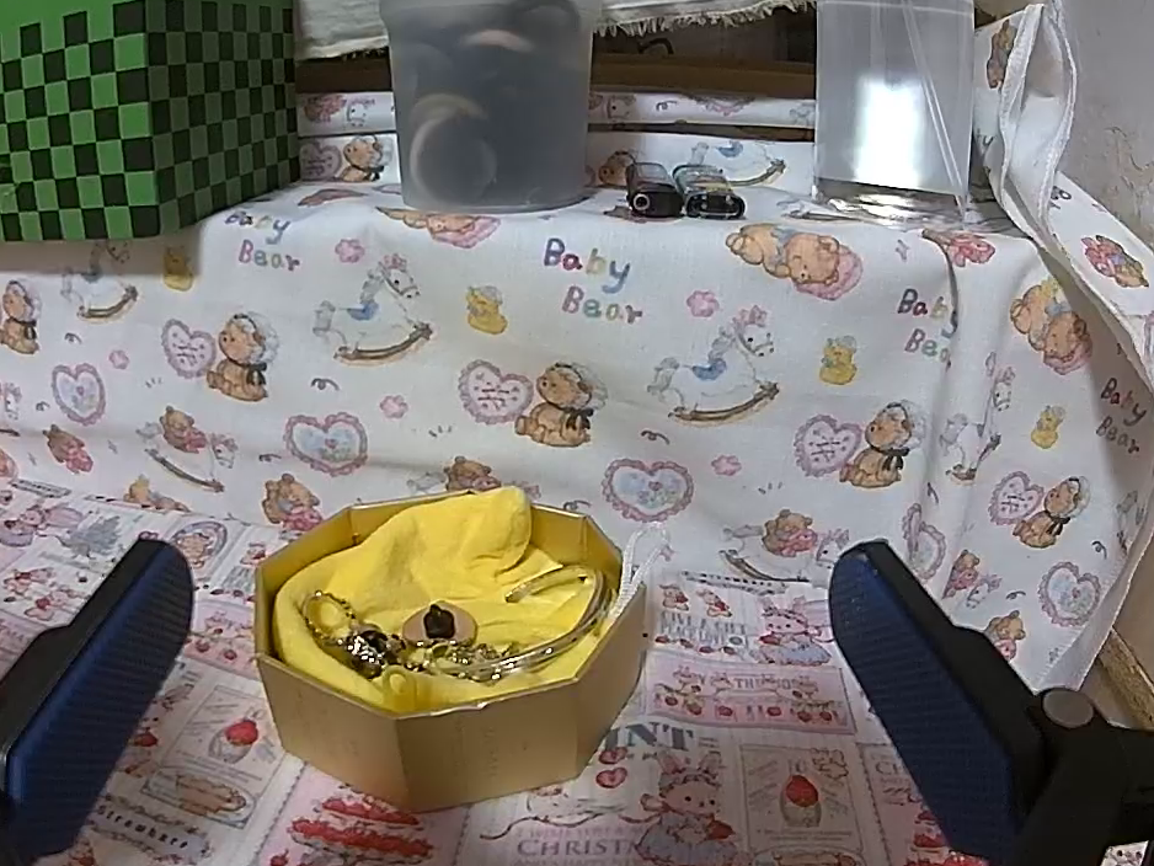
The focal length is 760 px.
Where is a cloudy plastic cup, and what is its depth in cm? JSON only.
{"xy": [489, 27], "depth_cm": 26.5}
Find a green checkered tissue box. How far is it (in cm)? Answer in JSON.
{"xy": [91, 76], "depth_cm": 24.7}
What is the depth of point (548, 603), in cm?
25.4
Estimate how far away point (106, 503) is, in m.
0.334
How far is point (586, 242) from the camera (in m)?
0.265
